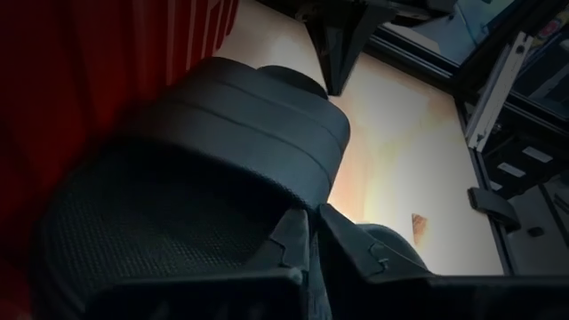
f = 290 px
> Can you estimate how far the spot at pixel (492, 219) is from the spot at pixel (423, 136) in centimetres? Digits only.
11.2
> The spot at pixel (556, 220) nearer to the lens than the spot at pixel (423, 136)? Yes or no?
No.
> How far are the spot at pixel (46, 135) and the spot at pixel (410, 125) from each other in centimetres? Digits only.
34.1
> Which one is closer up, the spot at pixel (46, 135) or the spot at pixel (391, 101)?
spot at pixel (46, 135)
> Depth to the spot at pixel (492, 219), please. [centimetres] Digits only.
28.9
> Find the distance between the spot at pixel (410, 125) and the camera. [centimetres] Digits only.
34.4
